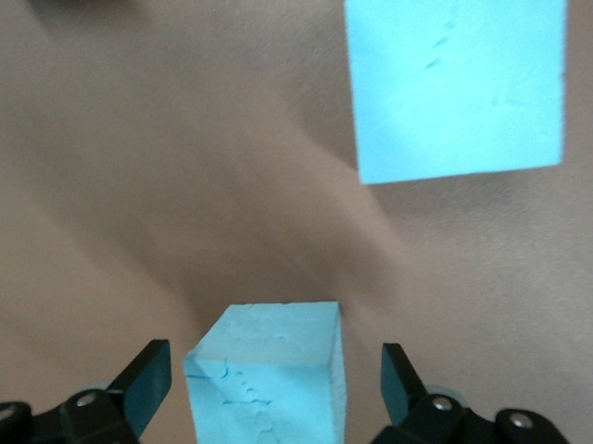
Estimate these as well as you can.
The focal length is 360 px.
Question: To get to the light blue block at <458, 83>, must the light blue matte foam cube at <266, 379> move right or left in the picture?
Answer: Right.

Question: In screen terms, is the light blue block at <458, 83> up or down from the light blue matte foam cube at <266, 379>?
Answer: Up.

